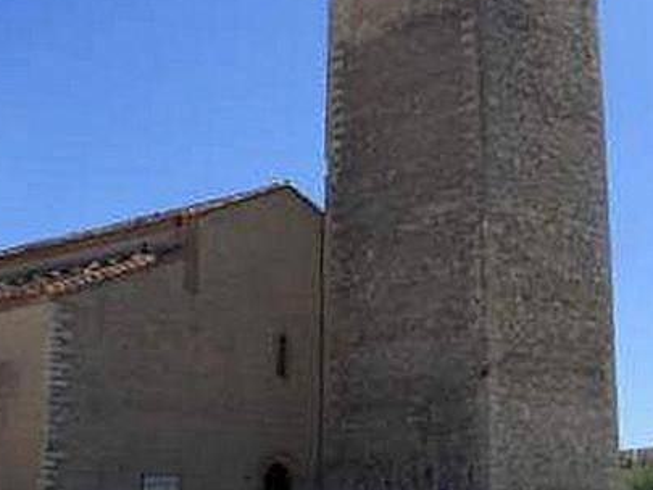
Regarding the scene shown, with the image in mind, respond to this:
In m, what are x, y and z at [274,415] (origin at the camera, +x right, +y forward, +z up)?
(-1.20, 32.14, -3.95)

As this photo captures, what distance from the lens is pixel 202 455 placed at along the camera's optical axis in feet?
98.9

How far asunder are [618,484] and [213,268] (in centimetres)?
1089

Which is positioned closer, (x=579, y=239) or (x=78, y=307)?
(x=78, y=307)

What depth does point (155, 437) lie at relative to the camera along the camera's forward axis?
2924cm

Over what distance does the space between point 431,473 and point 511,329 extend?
362 centimetres

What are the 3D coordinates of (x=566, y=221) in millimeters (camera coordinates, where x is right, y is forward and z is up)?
(5630, 32845, 547)

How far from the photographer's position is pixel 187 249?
30653 mm

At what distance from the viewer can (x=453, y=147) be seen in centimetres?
3161

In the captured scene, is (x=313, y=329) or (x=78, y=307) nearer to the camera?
(x=78, y=307)

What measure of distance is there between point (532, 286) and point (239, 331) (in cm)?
670

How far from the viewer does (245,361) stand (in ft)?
104

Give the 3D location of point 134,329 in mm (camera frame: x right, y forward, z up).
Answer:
(-4048, 29094, -1787)

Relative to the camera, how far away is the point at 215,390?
101 feet

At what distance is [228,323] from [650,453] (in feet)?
176

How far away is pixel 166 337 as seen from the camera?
29.7m

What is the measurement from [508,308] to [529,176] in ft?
11.0

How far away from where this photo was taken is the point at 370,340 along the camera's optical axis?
32512 mm

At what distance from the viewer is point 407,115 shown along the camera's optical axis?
108 feet

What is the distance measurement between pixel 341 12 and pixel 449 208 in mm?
6684
